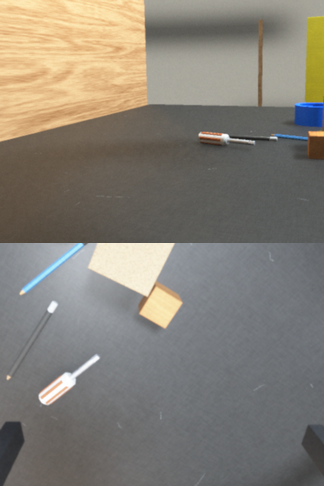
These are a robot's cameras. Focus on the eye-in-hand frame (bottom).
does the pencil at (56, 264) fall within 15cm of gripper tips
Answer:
no
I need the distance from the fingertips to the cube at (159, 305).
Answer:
roughly 29.3cm
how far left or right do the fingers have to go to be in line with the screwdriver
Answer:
left 11.8cm
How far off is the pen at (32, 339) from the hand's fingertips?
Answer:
roughly 36.4cm
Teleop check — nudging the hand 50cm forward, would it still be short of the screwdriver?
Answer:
no
